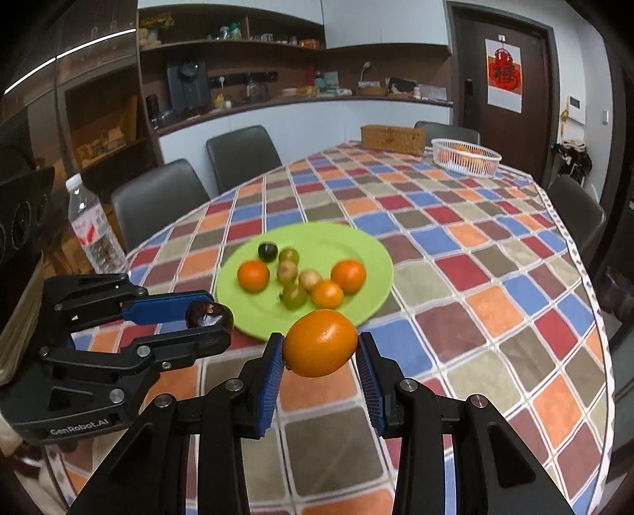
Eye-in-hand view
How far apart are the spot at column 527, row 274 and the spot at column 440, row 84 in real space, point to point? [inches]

78.9 inches

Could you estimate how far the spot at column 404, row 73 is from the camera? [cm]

146.4 centimeters

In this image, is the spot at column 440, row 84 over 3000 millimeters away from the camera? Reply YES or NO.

NO

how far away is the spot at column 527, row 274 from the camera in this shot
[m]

0.275 meters

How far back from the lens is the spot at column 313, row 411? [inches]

7.1 inches

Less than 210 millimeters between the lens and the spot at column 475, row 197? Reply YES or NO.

NO

